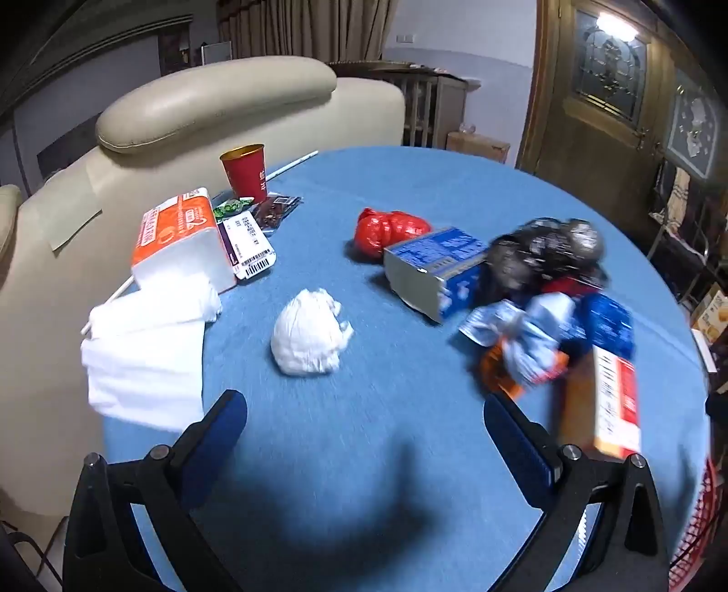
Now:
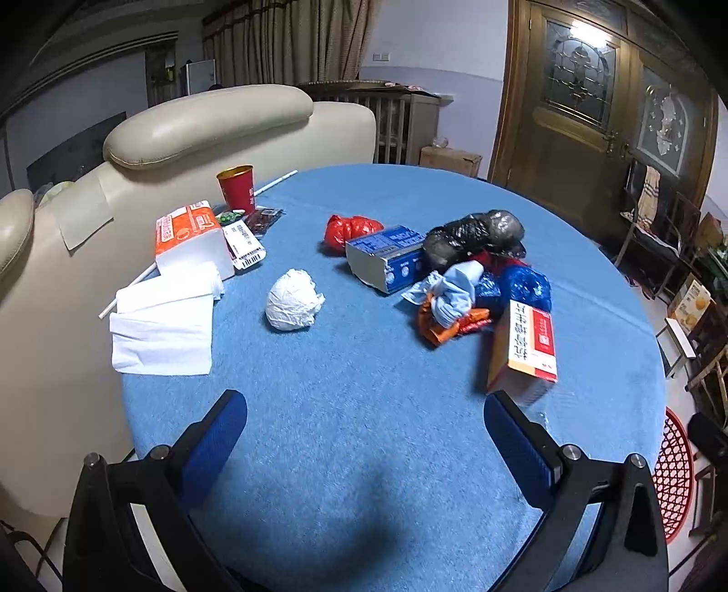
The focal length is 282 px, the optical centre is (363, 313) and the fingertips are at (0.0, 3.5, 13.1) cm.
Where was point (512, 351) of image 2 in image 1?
[599, 423]
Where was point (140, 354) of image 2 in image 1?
[118, 395]
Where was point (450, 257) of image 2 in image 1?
[523, 279]
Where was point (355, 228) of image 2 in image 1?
[396, 228]
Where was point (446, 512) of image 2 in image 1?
out of view
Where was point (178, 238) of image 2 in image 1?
[160, 242]
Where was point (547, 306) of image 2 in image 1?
[631, 353]
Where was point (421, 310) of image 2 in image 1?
[487, 355]
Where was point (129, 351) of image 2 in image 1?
[106, 389]
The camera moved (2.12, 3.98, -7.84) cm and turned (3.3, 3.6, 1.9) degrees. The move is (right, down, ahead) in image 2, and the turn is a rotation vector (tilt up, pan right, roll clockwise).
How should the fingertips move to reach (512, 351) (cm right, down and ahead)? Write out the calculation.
Same point in image 1: (599, 423)
Lens distortion: too large to triangulate
Estimated depth ~ 19.5 cm
Right of the camera ~ 11.6 cm
Down from the camera ~ 2.9 cm
From the fingertips = (right, down, depth) - fingertips = (11.6, 2.9, 19.5) - (0.0, 3.5, 13.1) = (11.6, -0.6, 6.4) cm
Between the fingers? no
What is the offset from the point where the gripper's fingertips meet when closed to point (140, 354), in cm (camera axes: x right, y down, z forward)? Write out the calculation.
Same point in image 1: (118, 395)
Lens distortion: too large to triangulate
Estimated depth ~ 21.6 cm
Right of the camera ~ -22.5 cm
Down from the camera ~ 4.2 cm
From the fingertips = (right, down, depth) - fingertips = (-22.5, 4.2, 21.6) - (0.0, 3.5, 13.1) = (-22.5, 0.7, 8.5) cm
Between the fingers? no
